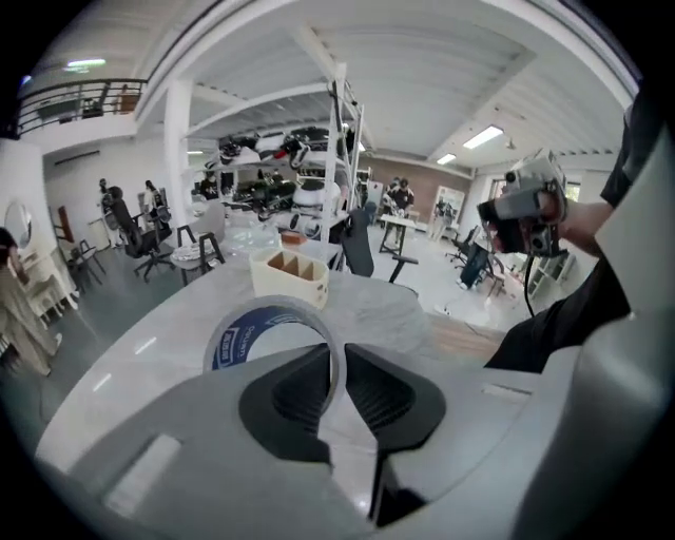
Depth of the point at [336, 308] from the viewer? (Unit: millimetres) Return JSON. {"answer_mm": 378}
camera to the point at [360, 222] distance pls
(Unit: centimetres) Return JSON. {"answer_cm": 119.6}
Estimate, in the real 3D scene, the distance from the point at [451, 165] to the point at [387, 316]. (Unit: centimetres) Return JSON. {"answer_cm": 668.2}
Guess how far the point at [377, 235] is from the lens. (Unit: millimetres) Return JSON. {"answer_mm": 4613}
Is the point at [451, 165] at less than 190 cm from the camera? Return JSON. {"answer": false}
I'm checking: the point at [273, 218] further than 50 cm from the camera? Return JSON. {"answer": true}
